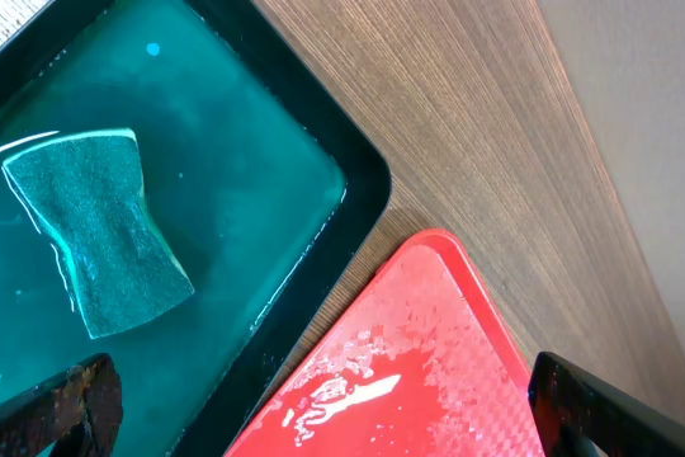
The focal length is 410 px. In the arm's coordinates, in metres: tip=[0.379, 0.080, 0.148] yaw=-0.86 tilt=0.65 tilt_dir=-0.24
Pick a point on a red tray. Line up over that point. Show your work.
Red tray: at (407, 386)
Spot straight below the gripper: (184, 273)
Error right in the image ≈ 0.185 m
Error up in the image ≈ -0.119 m
Image right, in the arm's axes = (cos(yaw), sin(yaw)) = (cos(-0.86), sin(-0.86)) = (0.652, -0.758)
Image up, in the arm's axes = (-sin(yaw), cos(yaw)) = (0.758, 0.652)
Move = error right × image right + error up × image up = 0.185 × (0.652, -0.758) + (-0.119) × (0.758, 0.652) = (0.030, -0.218) m
Target = tip + move = (0.379, 0.080) + (0.030, -0.218) = (0.409, -0.138) m
Distance to move = √(0.030² + (-0.218)²) = 0.220 m
Lined up before the move (within 0.02 m)? 0.220 ≥ 0.02, so no
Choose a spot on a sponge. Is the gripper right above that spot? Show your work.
Sponge: at (75, 179)
Spot straight below the gripper: (184, 273)
Error right in the image ≈ -0.045 m
Error up in the image ≈ 0.046 m
Image right, in the arm's axes = (cos(yaw), sin(yaw)) = (cos(-0.86), sin(-0.86)) = (0.652, -0.758)
Image up, in the arm's axes = (-sin(yaw), cos(yaw)) = (0.758, 0.652)
Move = error right × image right + error up × image up = -0.045 × (0.652, -0.758) + 0.046 × (0.758, 0.652) = (0.006, 0.064) m
Target = tip + move = (0.379, 0.080) + (0.006, 0.064) = (0.385, 0.144) m
Distance to move = √(0.006² + 0.064²) = 0.064 m
Lined up (within 0.02 m)? 0.064 ≥ 0.02, so no
